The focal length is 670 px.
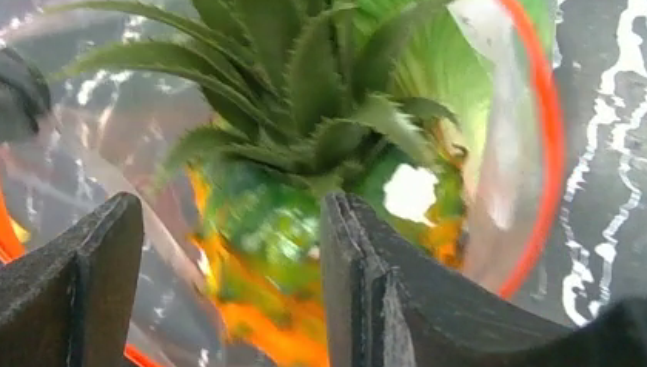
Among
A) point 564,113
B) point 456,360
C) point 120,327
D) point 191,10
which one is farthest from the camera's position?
point 564,113

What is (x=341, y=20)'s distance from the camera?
0.512ft

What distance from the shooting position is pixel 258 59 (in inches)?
6.30

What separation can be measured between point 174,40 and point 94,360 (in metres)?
0.085

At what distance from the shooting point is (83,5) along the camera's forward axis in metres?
0.157

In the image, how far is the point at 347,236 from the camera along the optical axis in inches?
4.81

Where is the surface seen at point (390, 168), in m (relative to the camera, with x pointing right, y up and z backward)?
(0.018, 0.004, -0.184)

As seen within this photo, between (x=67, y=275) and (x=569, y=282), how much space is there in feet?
1.011

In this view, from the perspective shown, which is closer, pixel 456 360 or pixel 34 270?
pixel 456 360

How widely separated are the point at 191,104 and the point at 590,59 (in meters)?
0.251

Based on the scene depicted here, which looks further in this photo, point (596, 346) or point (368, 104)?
point (368, 104)

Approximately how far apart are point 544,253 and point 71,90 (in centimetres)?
27.2

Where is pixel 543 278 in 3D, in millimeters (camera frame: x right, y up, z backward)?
(112, -48, -360)

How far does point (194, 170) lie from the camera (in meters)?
0.186

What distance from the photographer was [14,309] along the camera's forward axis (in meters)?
0.081

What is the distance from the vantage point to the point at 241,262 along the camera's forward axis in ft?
0.642

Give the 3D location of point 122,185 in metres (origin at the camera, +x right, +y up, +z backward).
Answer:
(-0.056, -0.001, -0.183)

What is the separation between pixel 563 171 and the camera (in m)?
0.358

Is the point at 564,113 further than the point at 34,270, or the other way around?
the point at 564,113

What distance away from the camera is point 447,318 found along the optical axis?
3.19 inches

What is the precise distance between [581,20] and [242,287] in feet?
0.826

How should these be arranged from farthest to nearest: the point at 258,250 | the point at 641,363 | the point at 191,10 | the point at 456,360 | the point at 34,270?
the point at 258,250 > the point at 191,10 > the point at 34,270 > the point at 456,360 > the point at 641,363

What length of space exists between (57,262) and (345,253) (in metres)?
0.051
